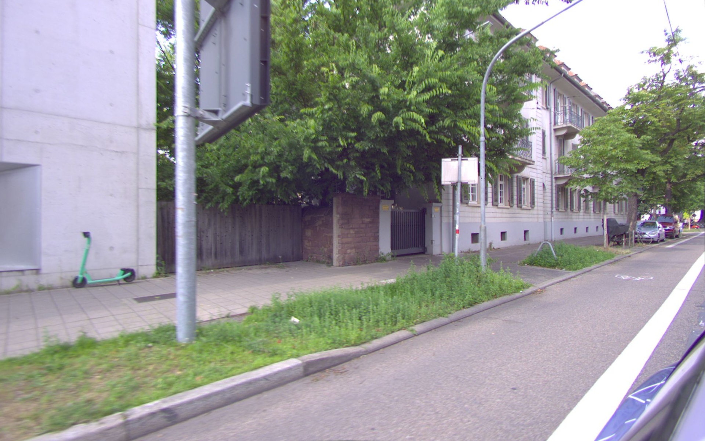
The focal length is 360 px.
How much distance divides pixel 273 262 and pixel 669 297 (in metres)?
10.1

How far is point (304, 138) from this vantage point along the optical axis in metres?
8.81

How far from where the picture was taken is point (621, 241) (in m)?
20.3

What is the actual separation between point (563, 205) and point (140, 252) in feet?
89.4

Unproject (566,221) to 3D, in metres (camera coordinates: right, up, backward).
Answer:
(15.69, -0.34, -26.19)

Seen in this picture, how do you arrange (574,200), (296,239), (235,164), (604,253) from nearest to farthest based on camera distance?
(235,164) → (296,239) → (604,253) → (574,200)

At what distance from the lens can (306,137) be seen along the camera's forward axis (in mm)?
8881

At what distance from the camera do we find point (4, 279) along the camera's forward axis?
726 cm

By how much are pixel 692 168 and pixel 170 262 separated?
4157 cm

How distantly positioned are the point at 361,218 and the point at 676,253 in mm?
14877

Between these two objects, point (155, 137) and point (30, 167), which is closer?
point (30, 167)

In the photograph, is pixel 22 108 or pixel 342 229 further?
pixel 342 229

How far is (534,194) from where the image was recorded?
21.3m

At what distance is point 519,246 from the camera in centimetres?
1912

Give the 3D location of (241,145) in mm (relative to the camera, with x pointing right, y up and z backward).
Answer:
(-2666, 1709, -9108)

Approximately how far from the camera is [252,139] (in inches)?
367

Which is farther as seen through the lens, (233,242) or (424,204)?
(424,204)

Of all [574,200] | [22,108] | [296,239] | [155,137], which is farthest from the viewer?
[574,200]

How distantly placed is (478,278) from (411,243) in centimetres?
776

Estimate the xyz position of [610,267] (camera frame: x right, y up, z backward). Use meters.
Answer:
(8.67, -1.62, -12.01)

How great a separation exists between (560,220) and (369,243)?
19.5 meters

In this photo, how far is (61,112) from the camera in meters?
7.88

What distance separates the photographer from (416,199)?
1587 centimetres
